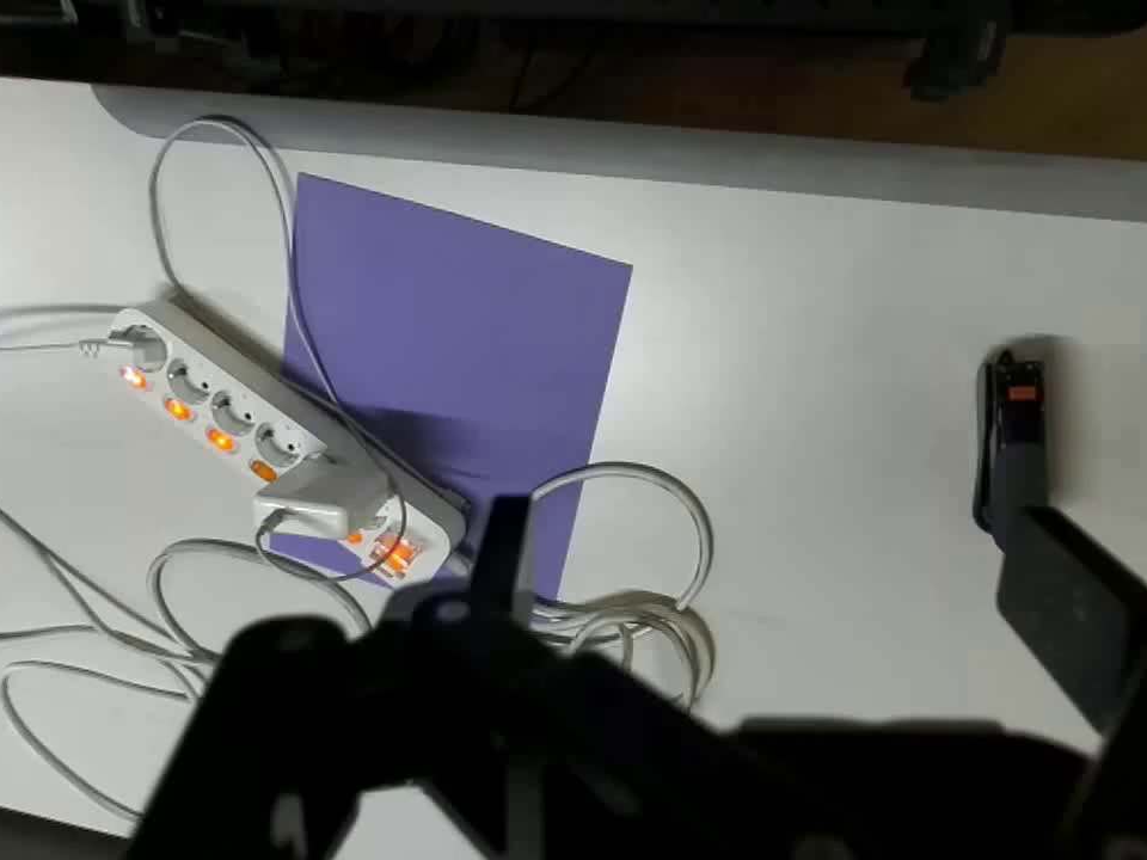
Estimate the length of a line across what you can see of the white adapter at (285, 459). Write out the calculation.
True size ~ 28.6 cm
Edges: (128, 355), (442, 564)
Size in pixels = sqrt((442 - 128)**2 + (564 - 355)**2) = 377 px
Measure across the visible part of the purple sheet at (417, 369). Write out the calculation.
True size ~ 22.9 cm
Edges: (317, 343), (596, 418)
Size in pixels = sqrt((596 - 317)**2 + (418 - 343)**2) = 289 px
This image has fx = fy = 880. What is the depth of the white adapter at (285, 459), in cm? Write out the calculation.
Distance from the camera = focal length * true size / size in pixels = 880 * 28.6 / 377 = 66.8 cm
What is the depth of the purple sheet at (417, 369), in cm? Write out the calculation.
Distance from the camera = focal length * true size / size in pixels = 880 * 22.9 / 289 = 69.7 cm
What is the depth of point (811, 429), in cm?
62.8
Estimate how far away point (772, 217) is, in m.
0.584
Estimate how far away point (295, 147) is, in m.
0.640
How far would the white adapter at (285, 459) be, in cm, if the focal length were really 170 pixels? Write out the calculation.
Distance from the camera = focal length * true size / size in pixels = 170 * 28.6 / 377 = 12.9 cm
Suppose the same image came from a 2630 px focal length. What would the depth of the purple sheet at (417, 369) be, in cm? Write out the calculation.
Distance from the camera = focal length * true size / size in pixels = 2630 * 22.9 / 289 = 208.4 cm
